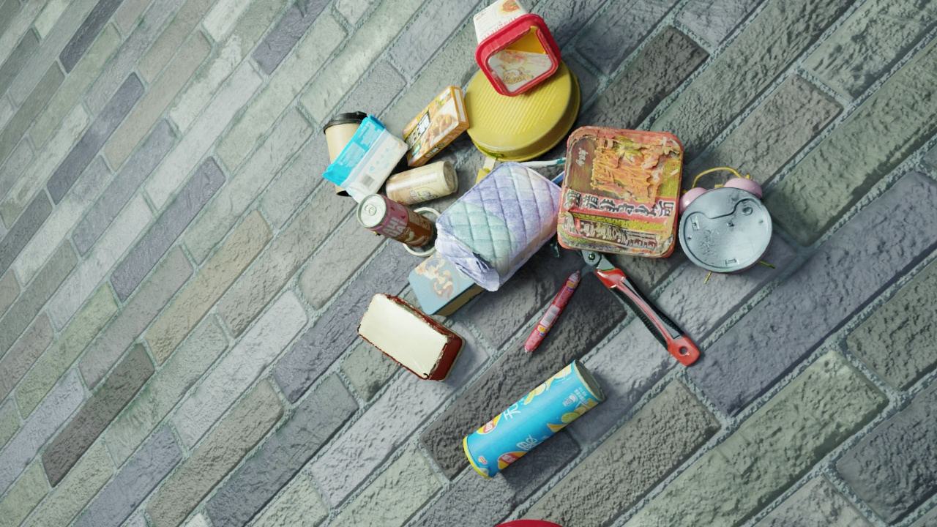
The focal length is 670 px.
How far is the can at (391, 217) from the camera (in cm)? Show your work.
Opposite edges: (359, 203), (431, 240)
Actual span parallel to the image plane ≈ 13.2 cm
Apparent span = √((431 − 359)² + (240 − 203)²) = 81 px
Depth = focal length × actual span ÷ apparent span = 670 × 13.2 ÷ 81 = 109.2 cm
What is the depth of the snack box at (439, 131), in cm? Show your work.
Opposite edges: (406, 156), (465, 105)
Actual span parallel to the image plane ≈ 13.2 cm
Apparent span = √((465 − 406)² + (156 − 105)²) = 78 px
Depth = focal length × actual span ÷ apparent span = 670 × 13.2 ÷ 78 = 113.4 cm
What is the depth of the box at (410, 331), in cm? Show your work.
Opposite edges: (365, 311), (451, 366)
Actual span parallel to the image plane ≈ 16.9 cm
Apparent span = √((451 − 365)² + (366 − 311)²) = 102 px
Depth = focal length × actual span ÷ apparent span = 670 × 16.9 ÷ 102 = 111.0 cm
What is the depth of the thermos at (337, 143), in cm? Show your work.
Opposite edges: (357, 111), (337, 194)
Actual span parallel to the image plane ≈ 15.7 cm
Apparent span = √((357 − 337)² + (194 − 111)²) = 85 px
Depth = focal length × actual span ÷ apparent span = 670 × 15.7 ÷ 85 = 123.8 cm
